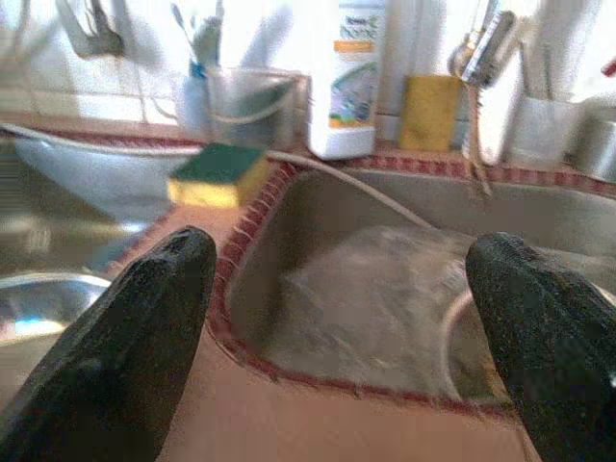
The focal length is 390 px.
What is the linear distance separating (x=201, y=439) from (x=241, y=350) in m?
0.05

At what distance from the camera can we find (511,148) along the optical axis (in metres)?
0.46

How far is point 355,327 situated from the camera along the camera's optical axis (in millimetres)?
404

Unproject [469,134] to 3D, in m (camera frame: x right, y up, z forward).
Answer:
(0.193, 0.108, 0.465)

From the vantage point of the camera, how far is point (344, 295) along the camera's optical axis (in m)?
0.42

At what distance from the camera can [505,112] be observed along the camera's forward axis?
43.5 cm

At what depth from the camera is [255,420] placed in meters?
0.18

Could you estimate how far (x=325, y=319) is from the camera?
0.40m

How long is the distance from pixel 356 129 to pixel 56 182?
1.438 ft

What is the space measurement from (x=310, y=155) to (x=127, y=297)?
41.9 cm

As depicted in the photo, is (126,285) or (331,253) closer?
(126,285)

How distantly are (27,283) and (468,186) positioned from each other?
43.0cm

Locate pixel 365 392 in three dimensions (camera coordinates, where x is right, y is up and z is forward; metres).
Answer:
(0.028, -0.083, 0.193)

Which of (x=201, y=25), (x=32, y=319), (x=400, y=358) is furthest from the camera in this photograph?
(x=201, y=25)

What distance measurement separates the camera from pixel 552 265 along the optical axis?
80 millimetres

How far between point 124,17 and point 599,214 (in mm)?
633

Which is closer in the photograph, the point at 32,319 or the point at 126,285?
the point at 126,285

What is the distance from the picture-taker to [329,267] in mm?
427

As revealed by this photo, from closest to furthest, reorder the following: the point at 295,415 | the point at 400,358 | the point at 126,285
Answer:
the point at 126,285 < the point at 295,415 < the point at 400,358

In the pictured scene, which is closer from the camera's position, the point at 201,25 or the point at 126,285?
the point at 126,285

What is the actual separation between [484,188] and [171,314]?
455mm

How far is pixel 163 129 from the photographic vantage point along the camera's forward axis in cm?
55.9

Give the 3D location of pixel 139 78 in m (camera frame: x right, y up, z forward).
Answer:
(-0.243, 0.210, 0.558)
